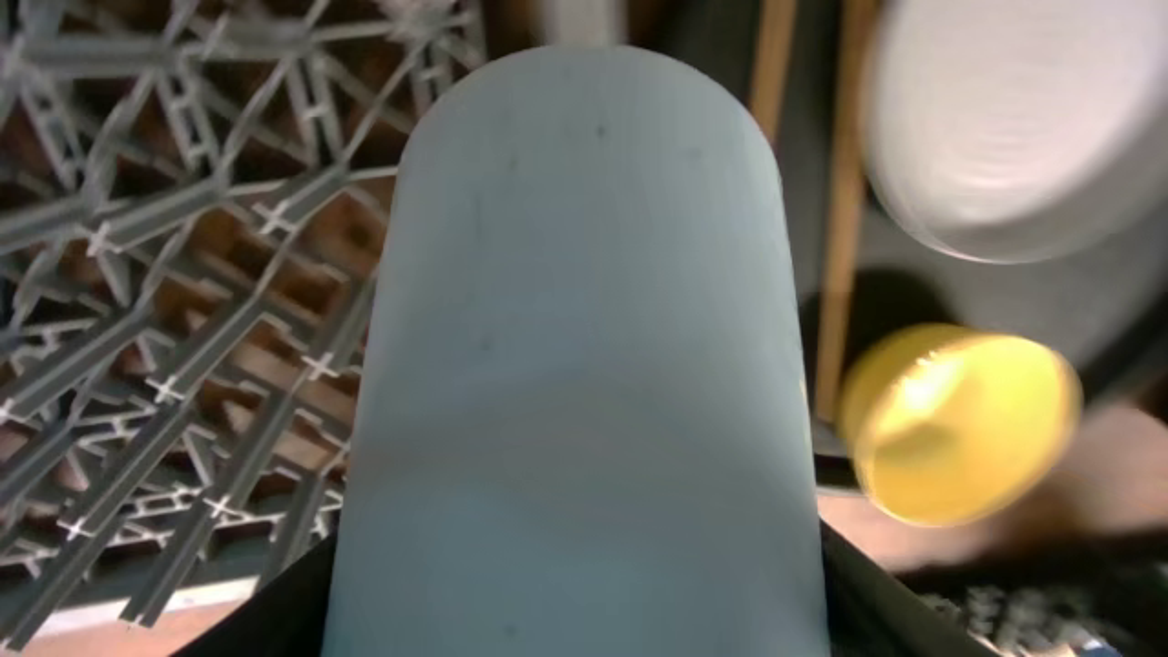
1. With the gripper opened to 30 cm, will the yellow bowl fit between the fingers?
yep
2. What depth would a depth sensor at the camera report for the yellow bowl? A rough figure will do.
The camera is 36 cm from the yellow bowl.
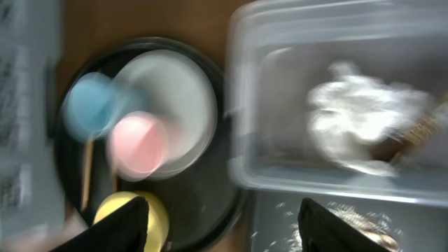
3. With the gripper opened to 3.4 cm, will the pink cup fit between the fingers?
nope
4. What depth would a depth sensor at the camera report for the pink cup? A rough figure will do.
The camera is 28 cm from the pink cup.
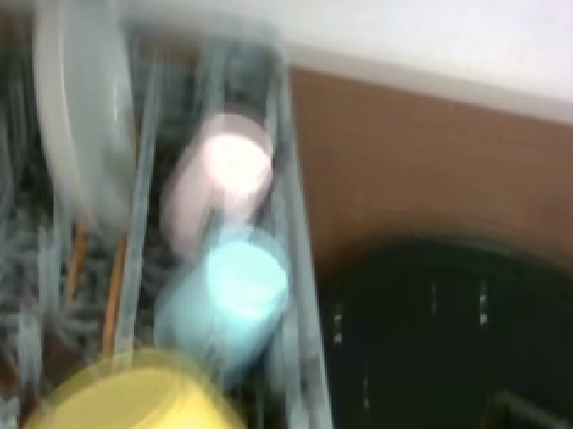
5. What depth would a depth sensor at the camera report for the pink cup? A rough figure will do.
The camera is 38 cm from the pink cup.
